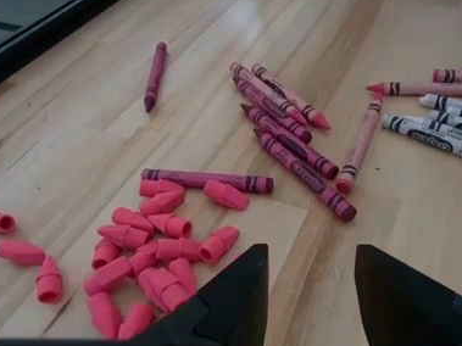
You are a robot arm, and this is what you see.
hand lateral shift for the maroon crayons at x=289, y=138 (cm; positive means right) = -0.4
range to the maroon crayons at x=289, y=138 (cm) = 24.6
